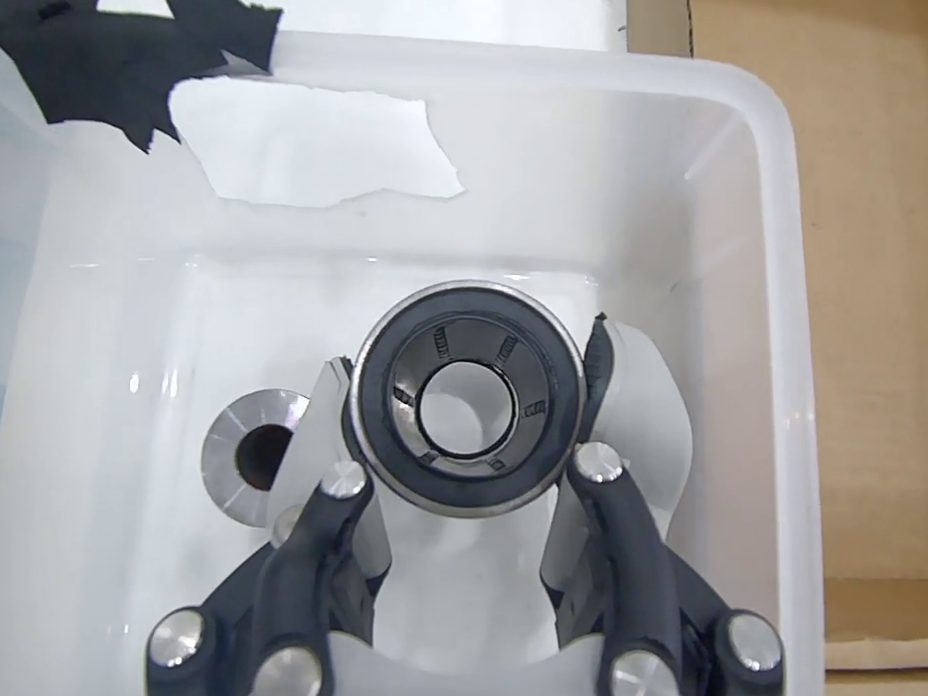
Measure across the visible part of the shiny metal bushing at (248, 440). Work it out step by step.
Physical size: about 3.5 cm
Edges: (224, 512), (267, 389)
Size in pixels = sqrt((267 - 224)^2 + (512 - 389)^2) = 130 px
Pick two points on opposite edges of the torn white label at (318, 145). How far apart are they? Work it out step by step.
Physical size: about 7.2 cm
Edges: (180, 135), (447, 155)
Size in pixels = sqrt((447 - 180)^2 + (155 - 135)^2) = 268 px
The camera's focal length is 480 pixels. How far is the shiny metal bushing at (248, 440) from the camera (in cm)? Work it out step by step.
Depth = focal length * physical size / size in pixels = 480 * 3.5 / 130 = 12.9 cm
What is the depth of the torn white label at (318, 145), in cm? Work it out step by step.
Depth = focal length * physical size / size in pixels = 480 * 7.2 / 268 = 12.9 cm
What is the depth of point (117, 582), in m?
0.17
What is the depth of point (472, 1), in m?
0.22
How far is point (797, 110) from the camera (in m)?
0.21
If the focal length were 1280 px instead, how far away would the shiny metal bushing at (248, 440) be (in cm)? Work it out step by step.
Depth = focal length * physical size / size in pixels = 1280 * 3.5 / 130 = 34.5 cm
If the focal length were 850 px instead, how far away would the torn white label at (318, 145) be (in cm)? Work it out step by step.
Depth = focal length * physical size / size in pixels = 850 * 7.2 / 268 = 22.8 cm
